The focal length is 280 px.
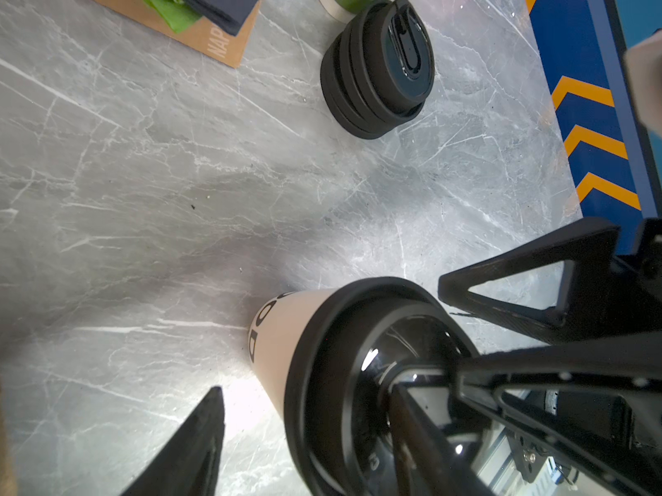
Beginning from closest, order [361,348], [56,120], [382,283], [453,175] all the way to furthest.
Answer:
[361,348], [382,283], [56,120], [453,175]

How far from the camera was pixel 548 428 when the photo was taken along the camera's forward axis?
10.3cm

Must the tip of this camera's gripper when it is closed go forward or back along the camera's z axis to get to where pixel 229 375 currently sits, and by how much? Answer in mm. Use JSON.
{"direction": "forward", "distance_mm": 92}

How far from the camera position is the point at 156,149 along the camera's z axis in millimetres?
171

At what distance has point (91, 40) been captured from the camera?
0.155 metres

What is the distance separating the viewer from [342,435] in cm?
8.9

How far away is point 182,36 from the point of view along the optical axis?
0.575 feet

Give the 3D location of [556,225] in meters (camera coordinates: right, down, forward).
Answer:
(0.342, -0.032, 0.459)

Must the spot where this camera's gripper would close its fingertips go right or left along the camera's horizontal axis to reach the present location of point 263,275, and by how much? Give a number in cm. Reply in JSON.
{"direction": "left", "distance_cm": 4.2}

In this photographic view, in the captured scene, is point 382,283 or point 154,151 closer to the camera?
point 382,283

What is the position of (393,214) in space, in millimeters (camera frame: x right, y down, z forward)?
(60, -31, 279)

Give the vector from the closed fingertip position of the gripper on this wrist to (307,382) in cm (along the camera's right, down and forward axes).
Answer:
(0.1, -0.6, 0.1)

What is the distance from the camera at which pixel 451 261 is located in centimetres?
32.1

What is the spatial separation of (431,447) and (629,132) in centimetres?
65.2

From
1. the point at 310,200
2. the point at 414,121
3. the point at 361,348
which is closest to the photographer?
the point at 361,348

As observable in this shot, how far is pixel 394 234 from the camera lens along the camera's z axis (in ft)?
0.912

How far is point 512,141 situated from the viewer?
40.9cm

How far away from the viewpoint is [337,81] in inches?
9.01

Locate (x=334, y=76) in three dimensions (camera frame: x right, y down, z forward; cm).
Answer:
(0.2, -13.3, 23.0)

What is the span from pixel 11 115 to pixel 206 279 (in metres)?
0.133

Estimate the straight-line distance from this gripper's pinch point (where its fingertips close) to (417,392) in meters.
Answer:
0.042

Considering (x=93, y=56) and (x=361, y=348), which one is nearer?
(x=361, y=348)

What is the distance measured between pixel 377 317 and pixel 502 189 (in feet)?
1.199

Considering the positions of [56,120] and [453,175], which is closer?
[56,120]

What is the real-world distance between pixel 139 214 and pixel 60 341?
3.02 inches

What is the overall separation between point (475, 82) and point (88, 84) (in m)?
0.409

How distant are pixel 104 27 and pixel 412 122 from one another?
0.269m
